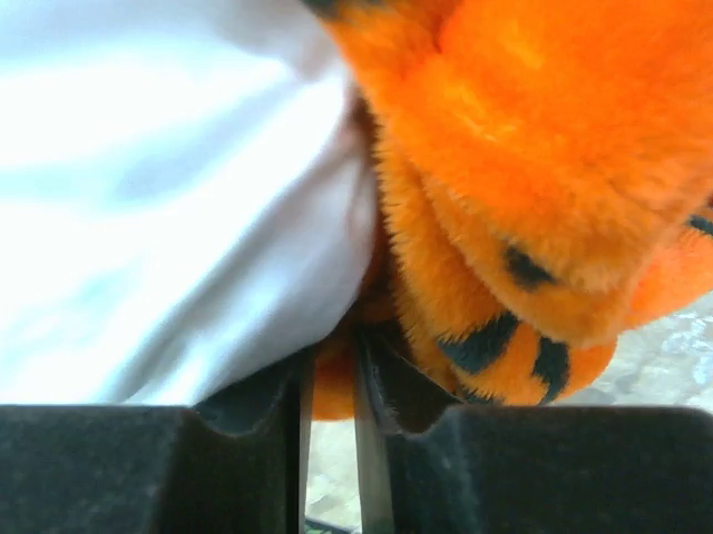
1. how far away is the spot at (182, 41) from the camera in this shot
71mm
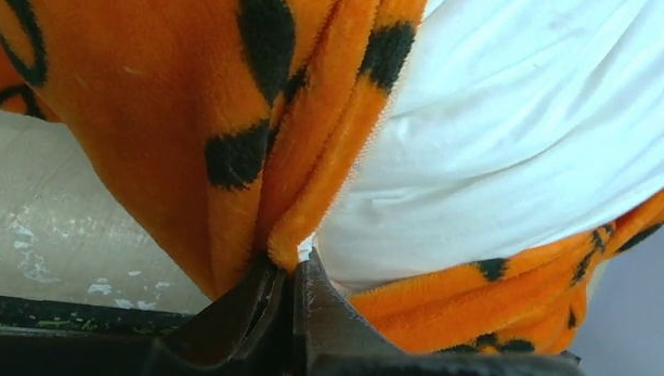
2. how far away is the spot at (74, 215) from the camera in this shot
249mm
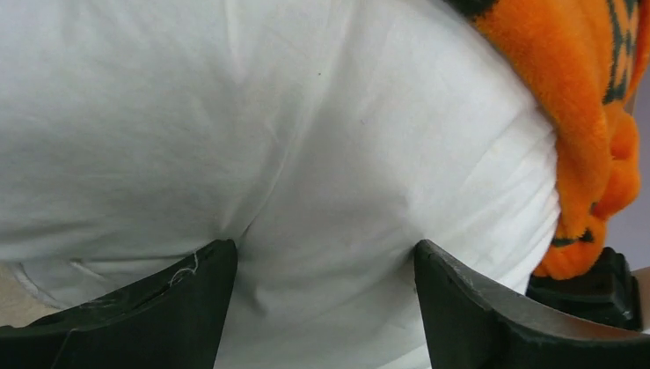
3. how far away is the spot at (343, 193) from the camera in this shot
125mm
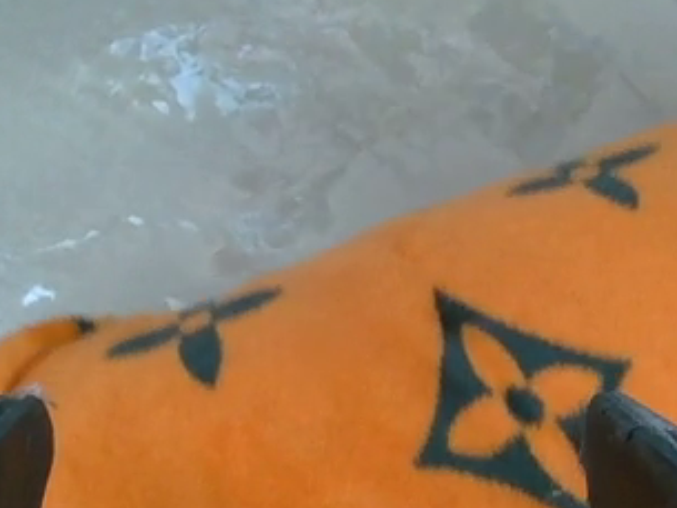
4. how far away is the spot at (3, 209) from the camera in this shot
407mm
